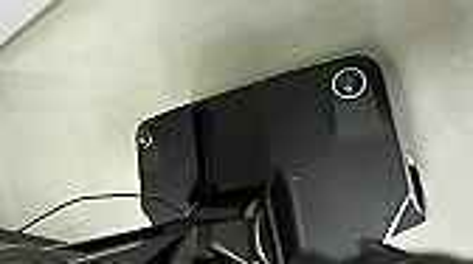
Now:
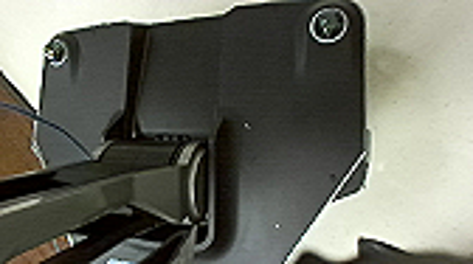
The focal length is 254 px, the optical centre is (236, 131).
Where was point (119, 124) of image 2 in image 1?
[197, 188]
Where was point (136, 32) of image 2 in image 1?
[195, 110]
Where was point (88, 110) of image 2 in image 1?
[174, 179]
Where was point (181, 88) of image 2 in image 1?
[238, 150]
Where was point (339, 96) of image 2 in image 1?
[374, 144]
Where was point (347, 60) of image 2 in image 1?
[375, 110]
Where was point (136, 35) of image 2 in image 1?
[196, 112]
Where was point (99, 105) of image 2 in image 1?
[181, 174]
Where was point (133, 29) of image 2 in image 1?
[193, 109]
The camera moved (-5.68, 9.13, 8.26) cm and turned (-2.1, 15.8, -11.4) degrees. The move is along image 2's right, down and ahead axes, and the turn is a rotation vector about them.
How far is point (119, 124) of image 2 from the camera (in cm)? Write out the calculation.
Same point in image 1: (197, 188)
Lens distortion: small
Corrected for the turn = (197, 188) rotated by (2.1, -15.8, 11.4) degrees = (110, 166)
Shift in y = 166 - 124 = 42 px
Pixels from centre = 166 - 131 = 35 px
Depth = (focal length × move down - pixels from centre × move ahead) / shift = (254 × 9.13 - 35 × 8.26) / 42 = (2319.02 - 289.1) / 42 = 2029.92 / 42 = 48.3 cm
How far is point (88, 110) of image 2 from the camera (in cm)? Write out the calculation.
Same point in image 1: (174, 179)
Lens distortion: small
Corrected for the turn = (174, 179) rotated by (2.1, -15.8, 11.4) degrees = (84, 152)
Shift in y = 152 - 110 = 42 px
Pixels from centre = 152 - 131 = 21 px
Depth = (focal length × move down - pixels from centre × move ahead) / shift = (254 × 9.13 - 21 × 8.26) / 42 = (2319.02 - 173.46) / 42 = 2145.56 / 42 = 51.1 cm
